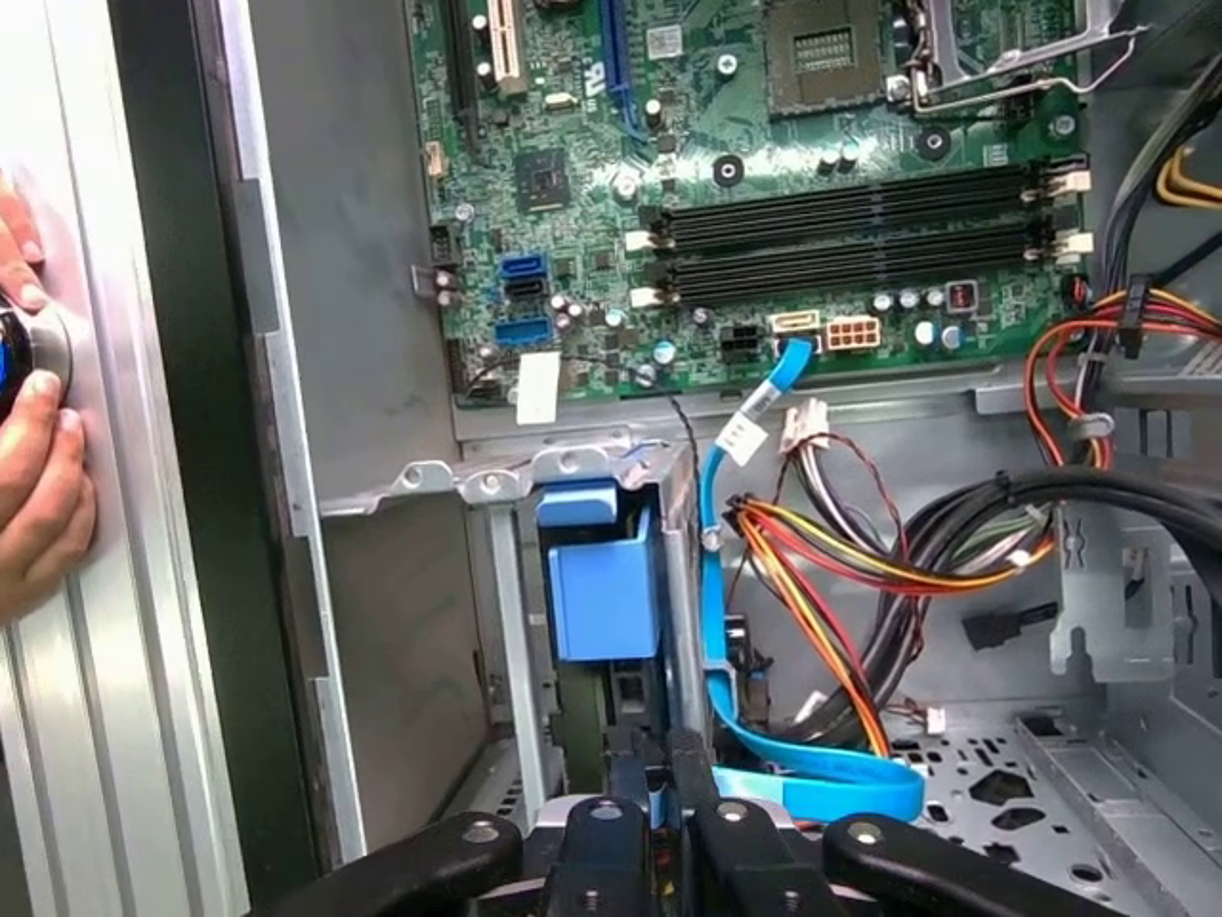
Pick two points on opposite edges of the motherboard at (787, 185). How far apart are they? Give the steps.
Real size ≈ 24.2 cm
Edges: (429, 202), (1087, 172)
Apparent size = √((1087 - 429)² + (202 - 172)²) = 659 px
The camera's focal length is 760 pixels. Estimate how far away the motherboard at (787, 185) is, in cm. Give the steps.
Distance from the camera = focal length · real size / apparent size = 760 · 24.2 / 659 = 27.9 cm
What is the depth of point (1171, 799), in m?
0.25
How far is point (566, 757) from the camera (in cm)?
17.8
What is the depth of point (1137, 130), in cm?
27.6
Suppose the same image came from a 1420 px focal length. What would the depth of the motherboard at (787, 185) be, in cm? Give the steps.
Distance from the camera = focal length · real size / apparent size = 1420 · 24.2 / 659 = 52.1 cm
